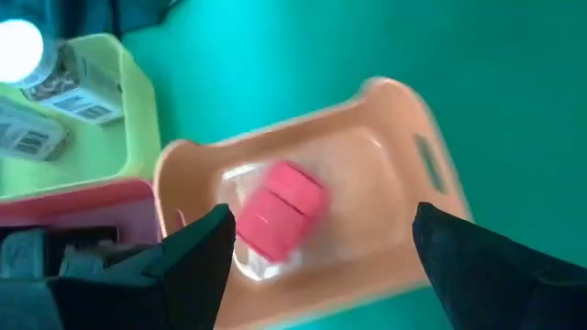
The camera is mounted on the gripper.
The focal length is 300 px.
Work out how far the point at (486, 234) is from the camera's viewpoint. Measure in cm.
7.8 cm.
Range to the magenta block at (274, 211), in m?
The depth is 0.202 m.
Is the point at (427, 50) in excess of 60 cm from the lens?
No.
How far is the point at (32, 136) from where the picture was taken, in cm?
Roughly 26.6 cm.
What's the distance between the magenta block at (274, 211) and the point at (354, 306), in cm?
My estimate is 13.9 cm.
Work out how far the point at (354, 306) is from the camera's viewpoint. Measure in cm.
Around 27.3 cm.
